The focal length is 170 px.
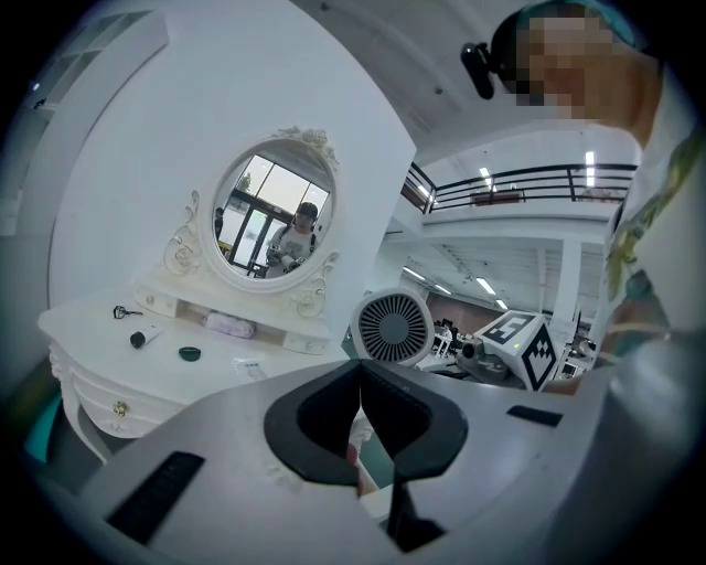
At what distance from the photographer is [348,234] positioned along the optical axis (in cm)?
73.2

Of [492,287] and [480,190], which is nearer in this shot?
[480,190]

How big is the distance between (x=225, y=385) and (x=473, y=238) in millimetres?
3037

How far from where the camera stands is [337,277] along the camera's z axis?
2.444ft

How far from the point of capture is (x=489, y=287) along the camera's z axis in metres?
3.691

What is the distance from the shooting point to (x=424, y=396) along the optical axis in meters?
0.062

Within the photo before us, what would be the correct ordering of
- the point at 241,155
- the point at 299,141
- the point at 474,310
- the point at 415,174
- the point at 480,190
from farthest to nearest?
1. the point at 474,310
2. the point at 415,174
3. the point at 480,190
4. the point at 299,141
5. the point at 241,155

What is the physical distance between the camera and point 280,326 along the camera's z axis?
535 mm

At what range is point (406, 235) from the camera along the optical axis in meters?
3.231

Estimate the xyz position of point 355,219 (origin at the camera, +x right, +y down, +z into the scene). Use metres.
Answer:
(0.000, -0.283, 0.737)

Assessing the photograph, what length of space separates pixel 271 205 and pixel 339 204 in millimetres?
279

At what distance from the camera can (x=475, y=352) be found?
6.18 inches

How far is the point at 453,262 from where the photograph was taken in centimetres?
365.8

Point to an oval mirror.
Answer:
[274, 222]

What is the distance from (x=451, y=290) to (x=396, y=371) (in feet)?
19.234

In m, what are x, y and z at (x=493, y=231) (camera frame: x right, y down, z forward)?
(1.954, -0.704, 1.918)

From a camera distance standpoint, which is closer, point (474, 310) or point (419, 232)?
point (419, 232)

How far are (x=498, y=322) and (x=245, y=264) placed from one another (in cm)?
73.9
